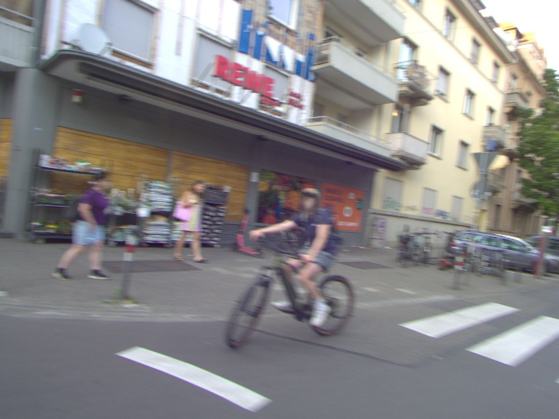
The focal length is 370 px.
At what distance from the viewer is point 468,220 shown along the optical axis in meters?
24.7

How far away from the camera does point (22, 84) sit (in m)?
8.28

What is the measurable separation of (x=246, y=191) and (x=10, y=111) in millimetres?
6139

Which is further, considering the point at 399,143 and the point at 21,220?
the point at 399,143

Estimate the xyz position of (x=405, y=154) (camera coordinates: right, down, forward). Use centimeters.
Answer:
(579, -243, 1674)

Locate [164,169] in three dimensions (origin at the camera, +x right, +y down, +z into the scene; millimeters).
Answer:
(-3072, -1036, 10303)

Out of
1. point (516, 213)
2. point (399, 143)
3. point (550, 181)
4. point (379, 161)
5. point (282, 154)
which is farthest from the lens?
point (516, 213)

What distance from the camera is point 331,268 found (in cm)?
425

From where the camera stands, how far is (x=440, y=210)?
2173cm

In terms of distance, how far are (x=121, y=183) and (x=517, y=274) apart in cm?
1464

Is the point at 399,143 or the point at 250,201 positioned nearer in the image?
the point at 250,201

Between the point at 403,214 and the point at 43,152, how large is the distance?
1557cm

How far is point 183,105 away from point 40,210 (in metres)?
3.77

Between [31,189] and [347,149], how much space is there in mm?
8797

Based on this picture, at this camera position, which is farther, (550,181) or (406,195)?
(550,181)

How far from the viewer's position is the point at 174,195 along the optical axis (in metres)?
10.4

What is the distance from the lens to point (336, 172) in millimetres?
14896

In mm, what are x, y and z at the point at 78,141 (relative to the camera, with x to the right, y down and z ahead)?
(-4570, -1483, 8903)

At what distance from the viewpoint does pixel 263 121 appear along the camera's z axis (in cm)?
1013

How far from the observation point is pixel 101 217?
5.80m

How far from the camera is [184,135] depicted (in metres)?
10.6

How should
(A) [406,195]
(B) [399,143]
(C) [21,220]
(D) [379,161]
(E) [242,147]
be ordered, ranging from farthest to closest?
(A) [406,195] > (B) [399,143] > (D) [379,161] > (E) [242,147] > (C) [21,220]

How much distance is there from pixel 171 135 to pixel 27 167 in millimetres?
3307
